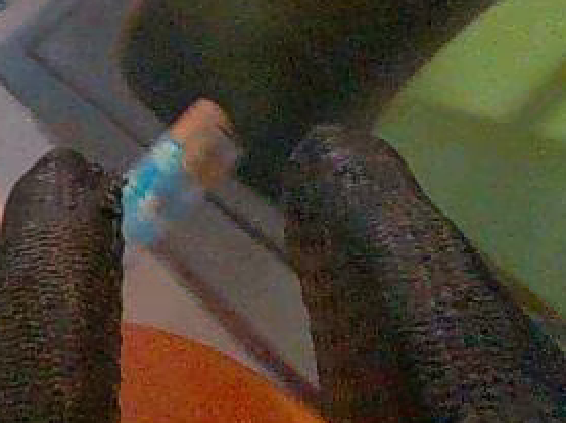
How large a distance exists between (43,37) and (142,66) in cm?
6.9

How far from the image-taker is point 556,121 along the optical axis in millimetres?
373

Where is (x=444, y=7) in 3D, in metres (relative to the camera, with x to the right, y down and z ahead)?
(0.090, -0.115, 0.475)

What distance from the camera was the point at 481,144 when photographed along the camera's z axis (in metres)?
0.387

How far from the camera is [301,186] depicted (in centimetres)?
9.9

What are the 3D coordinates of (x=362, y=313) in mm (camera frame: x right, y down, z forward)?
(7, 9, 78)

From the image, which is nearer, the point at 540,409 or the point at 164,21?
the point at 540,409

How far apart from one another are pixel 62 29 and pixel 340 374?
331 mm

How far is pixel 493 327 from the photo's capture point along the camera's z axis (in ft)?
0.226

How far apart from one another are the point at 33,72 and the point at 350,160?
0.303 metres

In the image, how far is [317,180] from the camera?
0.095m

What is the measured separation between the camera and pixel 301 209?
0.322ft

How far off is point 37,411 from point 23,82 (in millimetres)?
327

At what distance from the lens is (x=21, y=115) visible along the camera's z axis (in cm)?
35.1

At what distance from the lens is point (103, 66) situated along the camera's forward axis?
342 millimetres

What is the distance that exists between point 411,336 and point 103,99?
0.272 meters

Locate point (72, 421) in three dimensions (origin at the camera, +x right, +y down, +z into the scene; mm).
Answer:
(-16, 16, 62)

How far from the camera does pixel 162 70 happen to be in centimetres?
35.6

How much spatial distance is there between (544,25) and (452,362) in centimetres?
35.7
